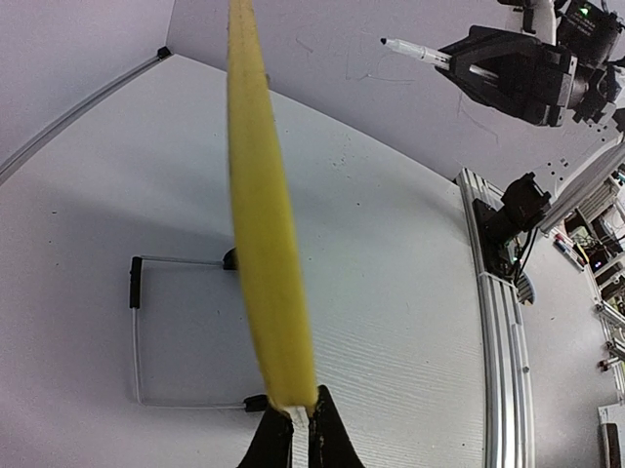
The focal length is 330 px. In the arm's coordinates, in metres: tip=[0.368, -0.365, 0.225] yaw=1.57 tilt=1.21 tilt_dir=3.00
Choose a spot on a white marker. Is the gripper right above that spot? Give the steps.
White marker: at (424, 54)
Going straight down, the gripper lands at: (219, 444)
Error right in the picture ≈ 0.052 m
Error up in the picture ≈ 0.171 m
Picture right, in the arm's axes = (cos(yaw), sin(yaw)) = (cos(1.57), sin(1.57)) = (0.001, 1.000)
Picture up, in the arm's axes = (-sin(yaw), cos(yaw)) = (-1.000, 0.001)
Move = error right × picture right + error up × picture up = 0.052 × (0.001, 1.000) + 0.171 × (-1.000, 0.001) = (-0.171, 0.052) m
New position = tip + move = (0.368, -0.365) + (-0.171, 0.052) = (0.197, -0.313) m
Distance to move = √((-0.171)² + 0.052²) = 0.179 m
Lined up (within 0.02 m)? 0.179 ≥ 0.02, so no
